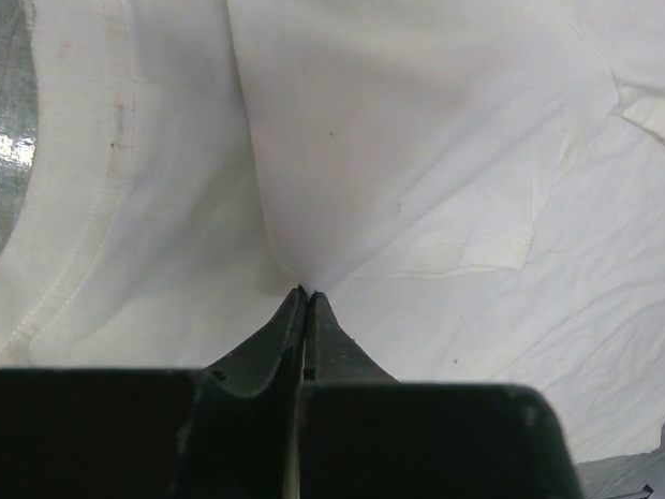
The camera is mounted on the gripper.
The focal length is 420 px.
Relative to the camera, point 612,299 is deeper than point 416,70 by 16.7cm.
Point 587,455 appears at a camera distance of 47.4cm.
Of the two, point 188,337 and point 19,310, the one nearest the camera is point 19,310.
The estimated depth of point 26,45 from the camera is 12.4cm.
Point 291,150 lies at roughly 16.4cm from the camera.
